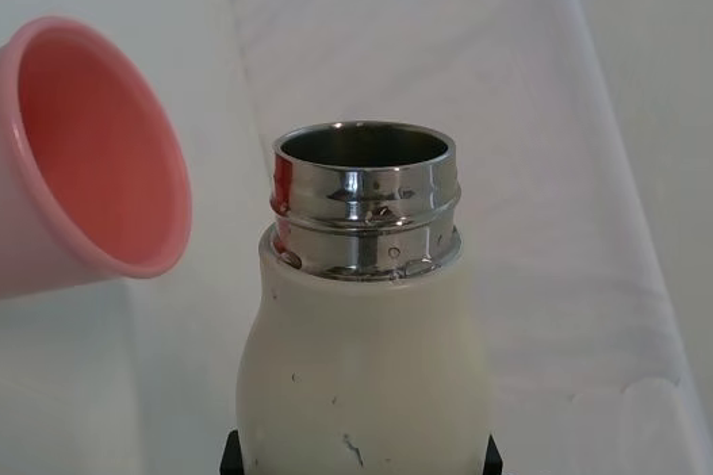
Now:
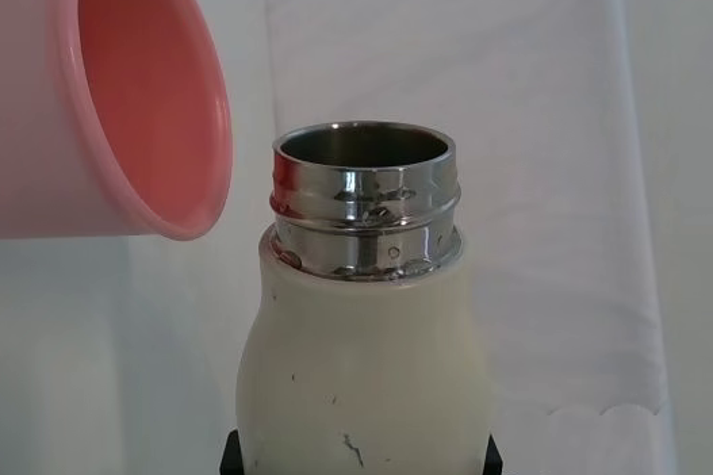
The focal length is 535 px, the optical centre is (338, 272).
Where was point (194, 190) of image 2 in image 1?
[158, 233]
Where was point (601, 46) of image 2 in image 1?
[562, 36]
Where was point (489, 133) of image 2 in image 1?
[467, 135]
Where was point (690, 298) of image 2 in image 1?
[697, 265]
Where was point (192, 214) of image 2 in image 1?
[156, 255]
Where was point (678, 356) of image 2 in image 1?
[694, 325]
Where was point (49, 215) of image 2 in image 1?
[26, 274]
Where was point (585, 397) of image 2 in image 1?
[601, 378]
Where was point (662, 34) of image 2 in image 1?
[625, 13]
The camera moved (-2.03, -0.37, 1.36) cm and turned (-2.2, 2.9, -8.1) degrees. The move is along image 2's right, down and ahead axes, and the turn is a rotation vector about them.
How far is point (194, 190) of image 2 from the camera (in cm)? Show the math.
Match in image 1: (158, 233)
Lens distortion: small
With the camera's turn undone = (158, 233) rotated by (2.2, -2.9, 8.1) degrees = (135, 184)
Parallax in x = 135 - 194 = -59 px
Pixels from centre = 135 - 338 = -203 px
Depth = (focal length · move right - pixels from centre · move ahead) / parallax = (535 · (-2.03) - (-203) · 1.36) / (-59) = (-1086.05 - (-276.08)) / (-59) = -809.97 / (-59) = 13.7 cm
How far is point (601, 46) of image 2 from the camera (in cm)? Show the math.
Match in image 1: (562, 36)
Lens distortion: small
With the camera's turn undone = (562, 36) rotated by (2.2, -2.9, 8.1) degrees = (566, 49)
Parallax in x = 566 - 601 = -35 px
Pixels from centre = 566 - 338 = 228 px
Depth = (focal length · move right - pixels from centre · move ahead) / parallax = (535 · (-2.03) - 228 · 1.36) / (-35) = (-1086.05 - 310.08) / (-35) = -1396.13 / (-35) = 39.9 cm
